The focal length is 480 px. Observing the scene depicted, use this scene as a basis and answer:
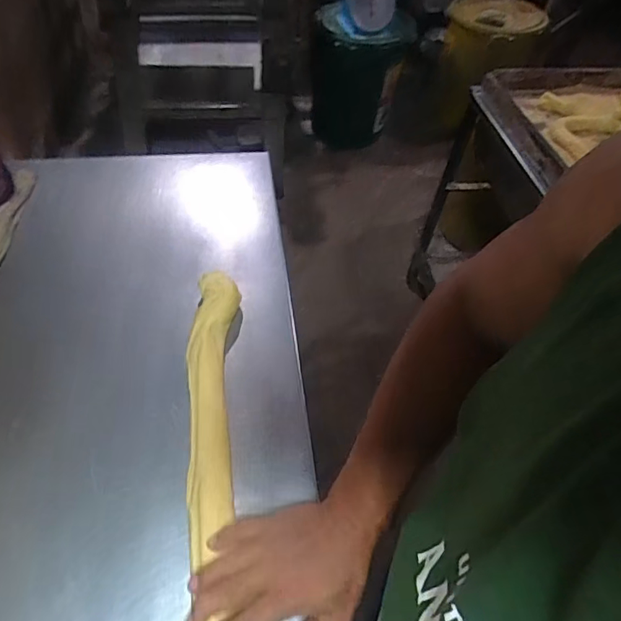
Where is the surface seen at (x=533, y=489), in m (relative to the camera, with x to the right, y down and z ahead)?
(0.102, 0.082, 0.233)

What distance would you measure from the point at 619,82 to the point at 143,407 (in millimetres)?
1322

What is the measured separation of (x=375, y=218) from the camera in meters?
2.054

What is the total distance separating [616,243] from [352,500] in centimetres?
31.5

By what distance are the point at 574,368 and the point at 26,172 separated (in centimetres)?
94.5

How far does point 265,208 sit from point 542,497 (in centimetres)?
73.9

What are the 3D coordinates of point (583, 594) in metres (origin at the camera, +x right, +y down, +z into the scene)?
(0.109, 0.113, 0.207)

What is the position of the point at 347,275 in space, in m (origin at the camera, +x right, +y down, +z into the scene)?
(0.135, -0.139, 1.825)

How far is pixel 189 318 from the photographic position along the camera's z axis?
2.402 ft

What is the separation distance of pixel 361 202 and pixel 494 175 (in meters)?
0.751

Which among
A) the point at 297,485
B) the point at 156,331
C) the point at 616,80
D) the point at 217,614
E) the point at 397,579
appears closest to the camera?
the point at 397,579

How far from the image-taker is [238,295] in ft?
2.338

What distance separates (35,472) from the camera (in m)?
0.569

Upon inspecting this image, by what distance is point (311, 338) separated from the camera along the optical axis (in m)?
1.800

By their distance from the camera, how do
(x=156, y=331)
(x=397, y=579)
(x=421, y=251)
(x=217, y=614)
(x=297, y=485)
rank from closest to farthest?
1. (x=397, y=579)
2. (x=217, y=614)
3. (x=297, y=485)
4. (x=156, y=331)
5. (x=421, y=251)

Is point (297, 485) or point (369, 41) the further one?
point (369, 41)

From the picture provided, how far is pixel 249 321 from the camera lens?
0.718m

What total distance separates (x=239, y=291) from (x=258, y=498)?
30.1cm

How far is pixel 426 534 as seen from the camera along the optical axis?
345 millimetres

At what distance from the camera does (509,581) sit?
0.801 feet

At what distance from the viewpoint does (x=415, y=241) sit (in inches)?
73.98

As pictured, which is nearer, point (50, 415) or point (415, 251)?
point (50, 415)

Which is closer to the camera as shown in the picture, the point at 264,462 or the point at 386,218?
the point at 264,462
